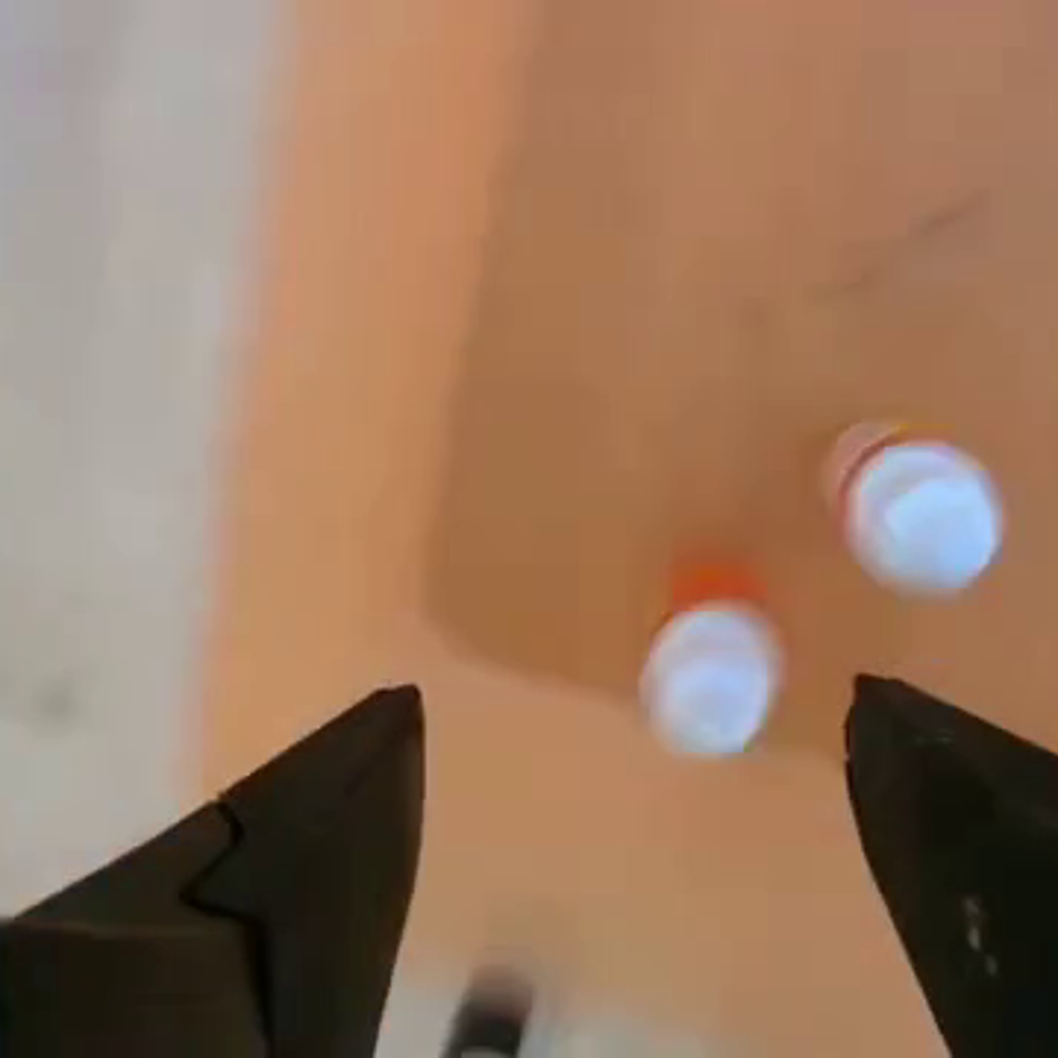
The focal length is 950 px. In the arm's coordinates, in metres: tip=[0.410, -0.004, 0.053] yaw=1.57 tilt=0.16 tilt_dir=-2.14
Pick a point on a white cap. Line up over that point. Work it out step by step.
White cap: pixel (712, 674)
Where the gripper would land: (644, 566)
Error right in the image ≈ 0.010 m
Error up in the image ≈ -0.004 m
Image right, in the arm's axes = (cos(yaw), sin(yaw)) = (cos(1.57), sin(1.57)) = (0.001, 1.000)
Image up, in the arm's axes = (-sin(yaw), cos(yaw)) = (-1.000, 0.001)
Move = error right * image right + error up * image up = 0.010 * (0.001, 1.000) + (-0.004) * (-1.000, 0.001) = (0.004, 0.010) m
Goal = tip + move = (0.410, -0.004) + (0.004, 0.010) = (0.414, 0.006) m
Length of the move = sqrt(0.004^2 + 0.010^2) = 0.011 m
Lined up to begin with (within 0.02 m)? 0.011 < 0.02, so yes
